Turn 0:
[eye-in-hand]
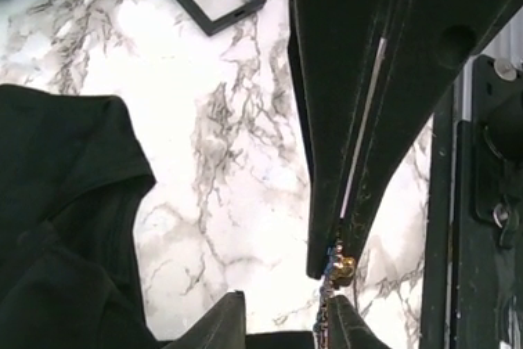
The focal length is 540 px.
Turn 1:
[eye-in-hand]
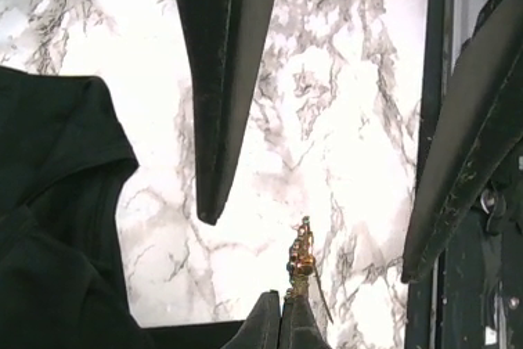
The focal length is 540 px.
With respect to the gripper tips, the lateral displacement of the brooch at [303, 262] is 0.005 m to the right.
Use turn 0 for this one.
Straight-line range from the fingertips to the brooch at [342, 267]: 0.019 m.
